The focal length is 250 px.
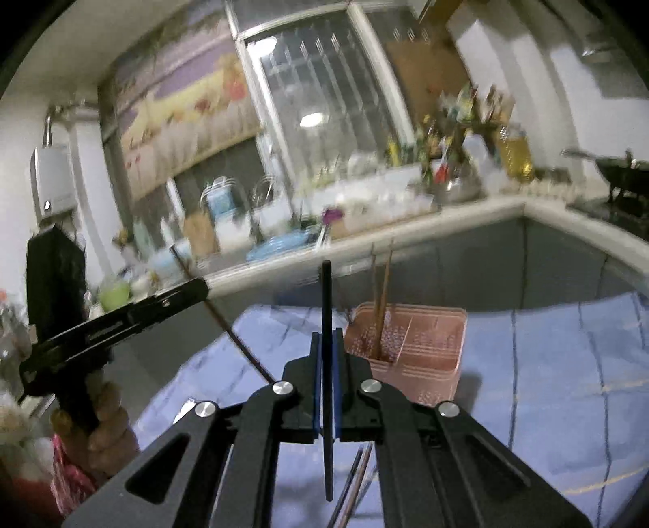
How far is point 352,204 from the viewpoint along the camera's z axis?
107.8cm

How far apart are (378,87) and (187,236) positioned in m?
1.438

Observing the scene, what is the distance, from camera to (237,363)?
20.16 inches

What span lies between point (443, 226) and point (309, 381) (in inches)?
28.50

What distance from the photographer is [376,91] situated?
45.21 inches

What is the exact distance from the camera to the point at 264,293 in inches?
32.24

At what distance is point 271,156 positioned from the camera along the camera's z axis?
1166 millimetres

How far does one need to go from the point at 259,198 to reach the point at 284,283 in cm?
66.1

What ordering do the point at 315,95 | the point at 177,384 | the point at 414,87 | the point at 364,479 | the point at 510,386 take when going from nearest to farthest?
the point at 364,479 < the point at 510,386 < the point at 177,384 < the point at 414,87 < the point at 315,95

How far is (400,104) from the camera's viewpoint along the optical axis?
103.5cm

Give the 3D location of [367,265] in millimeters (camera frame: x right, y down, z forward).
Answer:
(124, -37, 752)

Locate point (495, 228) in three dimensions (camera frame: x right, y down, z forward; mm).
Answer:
(552, -163, 674)

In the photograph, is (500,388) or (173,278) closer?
(500,388)

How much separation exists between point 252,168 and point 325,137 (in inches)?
17.80

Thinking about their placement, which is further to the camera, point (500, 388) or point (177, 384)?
point (177, 384)

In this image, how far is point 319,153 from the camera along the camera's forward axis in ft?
4.260

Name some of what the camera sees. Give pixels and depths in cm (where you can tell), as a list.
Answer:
- dark chopstick [327, 297]
- pink utensil holder [410, 345]: 32.7 cm
- blue checked cloth [548, 366]

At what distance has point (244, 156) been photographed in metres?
1.211
